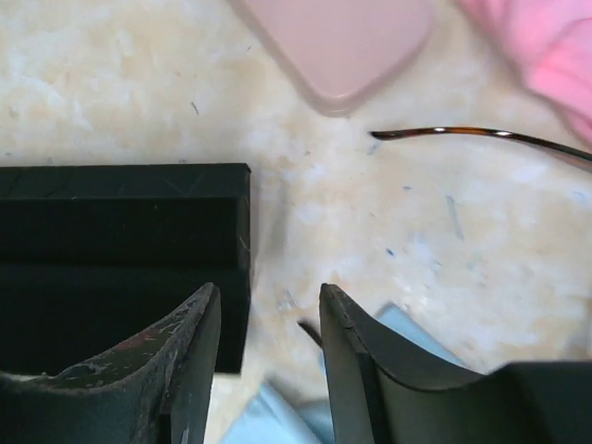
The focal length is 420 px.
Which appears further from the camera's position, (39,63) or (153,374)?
(39,63)

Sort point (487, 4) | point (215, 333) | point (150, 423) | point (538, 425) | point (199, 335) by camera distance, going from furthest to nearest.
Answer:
point (487, 4), point (215, 333), point (199, 335), point (150, 423), point (538, 425)

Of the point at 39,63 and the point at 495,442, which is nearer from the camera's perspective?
the point at 495,442

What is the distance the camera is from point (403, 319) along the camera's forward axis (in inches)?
8.61

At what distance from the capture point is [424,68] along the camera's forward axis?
0.225 metres

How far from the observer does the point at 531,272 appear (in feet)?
0.728

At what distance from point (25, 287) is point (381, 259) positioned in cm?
19.3

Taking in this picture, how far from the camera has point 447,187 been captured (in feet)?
0.734

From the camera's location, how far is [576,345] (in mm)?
220

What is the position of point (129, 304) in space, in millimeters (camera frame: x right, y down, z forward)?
(-88, 44, 215)

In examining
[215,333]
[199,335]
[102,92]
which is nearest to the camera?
[199,335]

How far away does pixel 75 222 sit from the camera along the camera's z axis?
0.207m

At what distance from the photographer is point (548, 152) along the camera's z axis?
22.3cm

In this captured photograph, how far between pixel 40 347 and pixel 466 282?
223mm

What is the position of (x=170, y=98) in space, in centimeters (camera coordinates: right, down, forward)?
(-6.9, -6.8, 22.8)

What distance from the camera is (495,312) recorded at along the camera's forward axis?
8.73 inches

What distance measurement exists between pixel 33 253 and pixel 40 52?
11.4cm

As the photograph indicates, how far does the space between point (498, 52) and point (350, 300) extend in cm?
17.7

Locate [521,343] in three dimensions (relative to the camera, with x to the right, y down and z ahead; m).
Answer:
(0.120, 0.065, 0.221)

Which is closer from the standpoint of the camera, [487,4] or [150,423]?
[150,423]

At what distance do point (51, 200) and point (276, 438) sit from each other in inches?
6.62

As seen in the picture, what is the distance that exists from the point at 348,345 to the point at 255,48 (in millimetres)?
186

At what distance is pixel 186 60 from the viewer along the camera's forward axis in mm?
229
